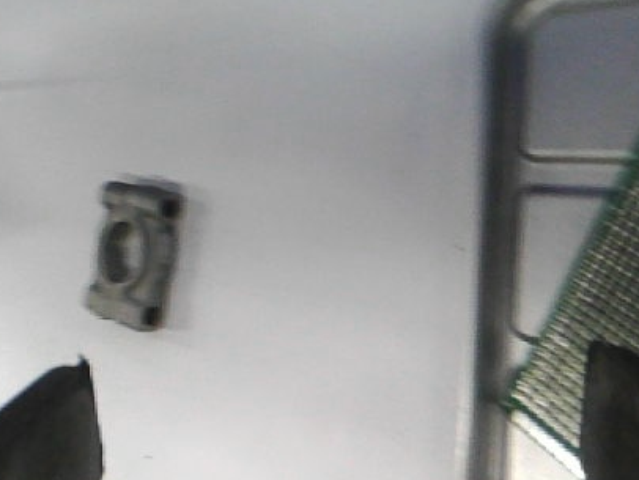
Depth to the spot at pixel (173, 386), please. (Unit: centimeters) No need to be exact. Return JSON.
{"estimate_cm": 29}
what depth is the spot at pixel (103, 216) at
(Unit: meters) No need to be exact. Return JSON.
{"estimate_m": 0.32}
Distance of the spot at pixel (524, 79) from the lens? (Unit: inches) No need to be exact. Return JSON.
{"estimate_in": 8}
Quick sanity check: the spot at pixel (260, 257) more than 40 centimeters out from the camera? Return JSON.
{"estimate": false}
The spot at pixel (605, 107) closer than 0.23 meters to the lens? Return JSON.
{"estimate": true}
